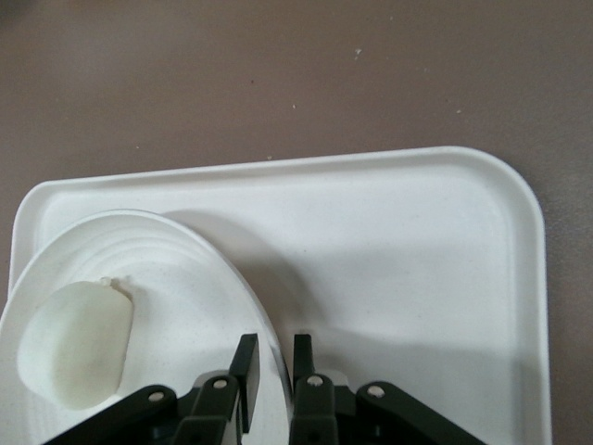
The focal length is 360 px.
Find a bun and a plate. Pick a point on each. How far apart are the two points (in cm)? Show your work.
Bun: at (74, 345), depth ≈ 15.9 cm
Plate: at (176, 278), depth ≈ 18.5 cm
Gap in the image plane ≈ 4.5 cm
Depth gap = 18.5 - 15.9 = 2.6 cm
Distance = sqrt(gap in the image plane^2 + depth gap^2) = sqrt(4.5^2 + 2.6^2) = 5.2 cm
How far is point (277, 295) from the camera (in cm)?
17.4
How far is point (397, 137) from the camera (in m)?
0.165
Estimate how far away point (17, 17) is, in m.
0.280
